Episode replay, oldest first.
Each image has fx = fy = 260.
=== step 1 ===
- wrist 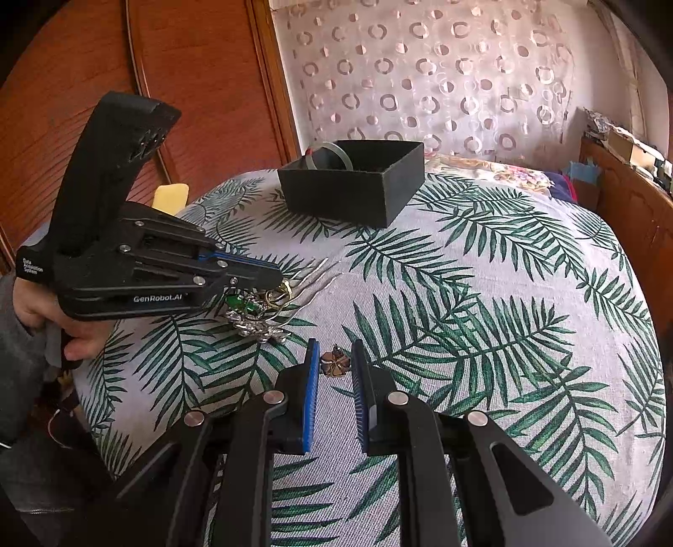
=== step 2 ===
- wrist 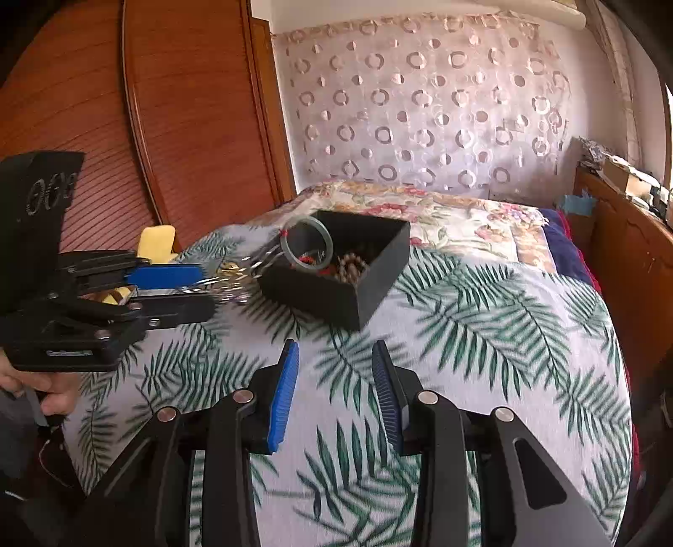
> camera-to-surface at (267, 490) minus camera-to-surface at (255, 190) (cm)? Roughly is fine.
-113 centimetres
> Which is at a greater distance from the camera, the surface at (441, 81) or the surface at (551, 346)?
The surface at (441, 81)
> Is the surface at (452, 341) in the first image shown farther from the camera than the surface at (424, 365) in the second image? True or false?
False
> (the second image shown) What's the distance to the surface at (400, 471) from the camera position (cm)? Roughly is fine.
13 centimetres
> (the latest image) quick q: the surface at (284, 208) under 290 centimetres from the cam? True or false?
True
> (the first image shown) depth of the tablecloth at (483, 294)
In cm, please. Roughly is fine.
16 centimetres
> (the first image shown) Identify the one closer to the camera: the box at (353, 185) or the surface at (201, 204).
The box at (353, 185)
